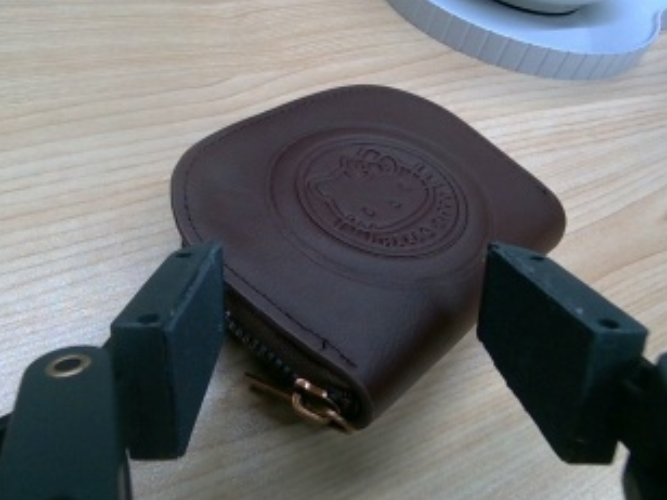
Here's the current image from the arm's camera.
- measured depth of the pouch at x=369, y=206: 13 centimetres
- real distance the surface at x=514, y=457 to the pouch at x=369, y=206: 8 centimetres
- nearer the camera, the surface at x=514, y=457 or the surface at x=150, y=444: the surface at x=150, y=444
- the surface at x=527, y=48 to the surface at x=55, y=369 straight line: 25 centimetres
